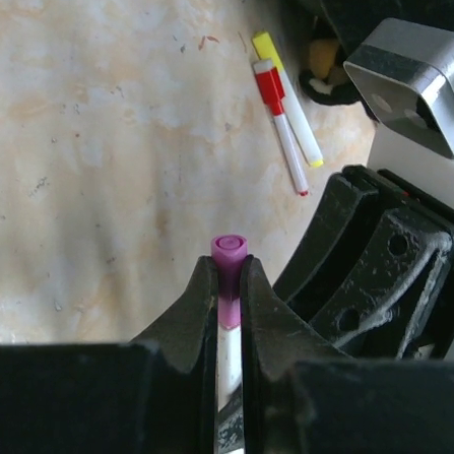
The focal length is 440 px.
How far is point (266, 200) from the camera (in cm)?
32.2
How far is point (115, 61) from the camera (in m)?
0.22
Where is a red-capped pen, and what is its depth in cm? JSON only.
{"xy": [269, 83], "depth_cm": 31.1}
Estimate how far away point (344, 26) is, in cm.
26.6
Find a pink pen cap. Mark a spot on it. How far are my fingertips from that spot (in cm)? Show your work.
Where the fingertips would meet: at (230, 267), depth ≈ 14.9 cm
Pink pen cap: at (228, 245), depth ≈ 14.2 cm
Forward = object depth - fingertip depth = 14.2 - 14.9 = -0.7 cm
Right of the fingertips ≈ -0.1 cm
Down from the fingertips ≈ -0.8 cm
Total distance = √(forward² + right² + down²) = √((-0.7)² + (-0.1)² + (-0.8)²) = 1.1 cm
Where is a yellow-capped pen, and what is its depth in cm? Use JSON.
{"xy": [263, 45], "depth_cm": 31.1}
